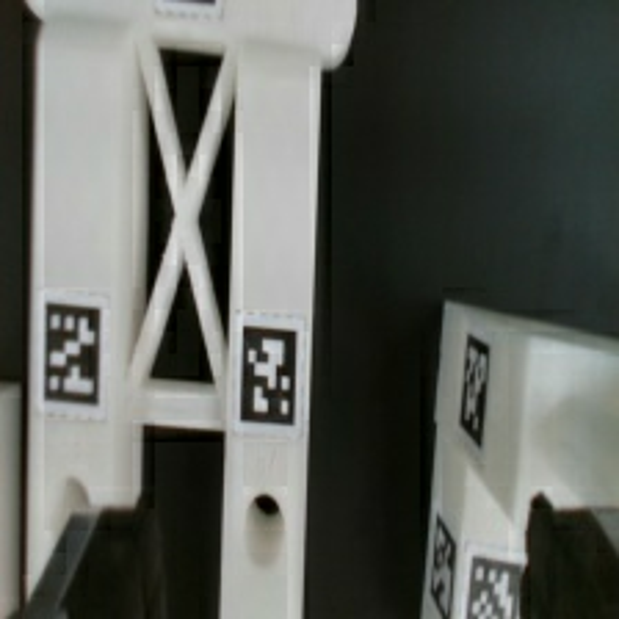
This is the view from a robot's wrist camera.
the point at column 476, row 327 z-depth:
15.8 cm.
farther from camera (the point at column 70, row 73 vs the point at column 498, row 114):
The point at column 498, row 114.
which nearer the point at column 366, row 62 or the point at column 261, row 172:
The point at column 261, row 172.
